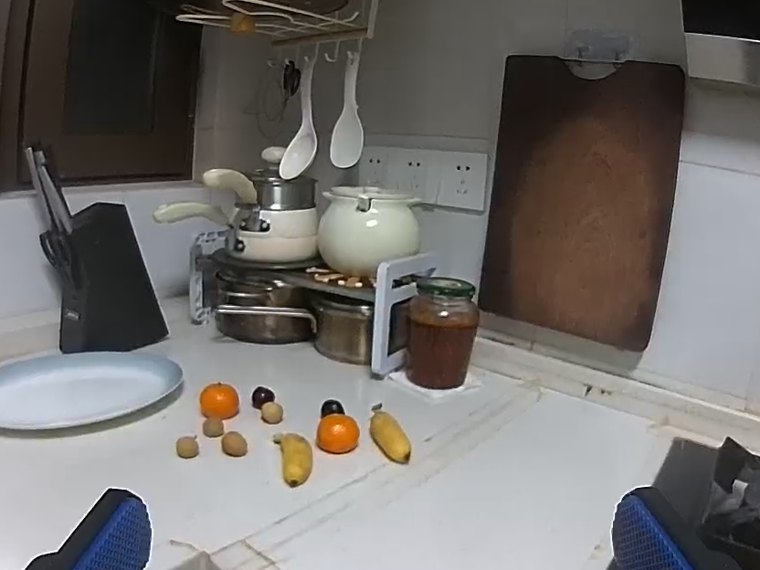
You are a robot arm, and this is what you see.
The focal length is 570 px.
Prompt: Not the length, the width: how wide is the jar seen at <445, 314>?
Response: 3.6 inches

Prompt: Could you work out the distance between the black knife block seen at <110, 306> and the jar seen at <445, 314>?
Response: 19.6 inches

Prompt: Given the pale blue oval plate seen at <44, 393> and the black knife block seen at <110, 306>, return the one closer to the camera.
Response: The pale blue oval plate

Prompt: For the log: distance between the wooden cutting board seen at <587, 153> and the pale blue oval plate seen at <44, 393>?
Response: 31.4 inches

